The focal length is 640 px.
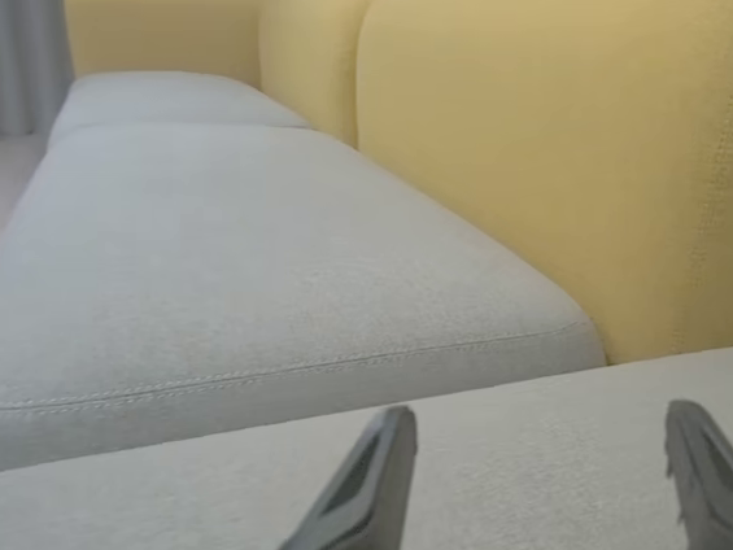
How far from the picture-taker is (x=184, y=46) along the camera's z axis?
8.743 feet

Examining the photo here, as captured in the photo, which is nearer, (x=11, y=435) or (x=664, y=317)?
(x=11, y=435)

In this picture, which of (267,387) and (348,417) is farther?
(267,387)

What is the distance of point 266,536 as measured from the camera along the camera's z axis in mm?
270

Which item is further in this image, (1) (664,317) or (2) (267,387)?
(1) (664,317)

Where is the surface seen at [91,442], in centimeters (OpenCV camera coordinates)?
(-18.1, 11.5, 47.0)

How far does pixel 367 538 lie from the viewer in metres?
0.08

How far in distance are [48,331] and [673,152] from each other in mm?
531

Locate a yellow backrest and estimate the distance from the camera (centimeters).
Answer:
(640, 135), 59.4 centimeters

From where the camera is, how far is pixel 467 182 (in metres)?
0.98

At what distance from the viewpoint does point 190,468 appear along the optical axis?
0.33m

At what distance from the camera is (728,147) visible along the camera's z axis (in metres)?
0.51

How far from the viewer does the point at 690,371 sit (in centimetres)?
40.6

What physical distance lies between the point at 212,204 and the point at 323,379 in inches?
15.06

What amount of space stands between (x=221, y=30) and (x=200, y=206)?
2.02 metres

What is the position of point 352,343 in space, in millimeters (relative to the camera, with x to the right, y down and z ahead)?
(-11, 55, 535)

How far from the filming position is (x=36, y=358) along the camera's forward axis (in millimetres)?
509
